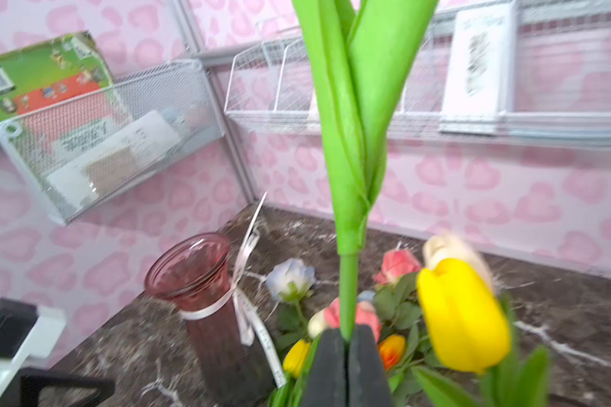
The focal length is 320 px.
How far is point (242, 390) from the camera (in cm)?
41.9
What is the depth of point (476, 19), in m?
0.39
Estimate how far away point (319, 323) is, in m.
0.48
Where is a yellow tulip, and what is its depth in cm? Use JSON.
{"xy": [463, 314], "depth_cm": 13.5}
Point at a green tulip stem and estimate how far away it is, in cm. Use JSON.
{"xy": [349, 258], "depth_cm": 8.2}
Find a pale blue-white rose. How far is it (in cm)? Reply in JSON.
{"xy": [292, 276], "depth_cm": 55.0}
